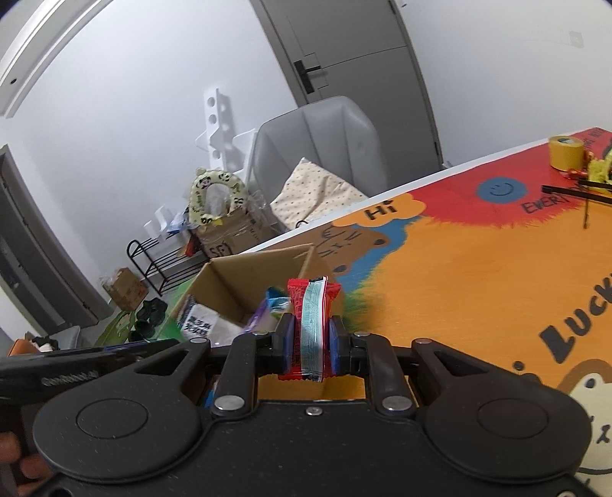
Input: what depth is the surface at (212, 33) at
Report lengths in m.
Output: 1.34
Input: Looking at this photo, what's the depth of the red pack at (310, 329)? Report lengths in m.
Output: 0.12
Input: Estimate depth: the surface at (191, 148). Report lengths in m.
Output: 1.75
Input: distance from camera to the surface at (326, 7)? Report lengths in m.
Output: 1.31
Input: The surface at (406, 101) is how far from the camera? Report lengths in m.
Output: 1.69
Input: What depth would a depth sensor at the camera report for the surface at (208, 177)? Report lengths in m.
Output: 1.53
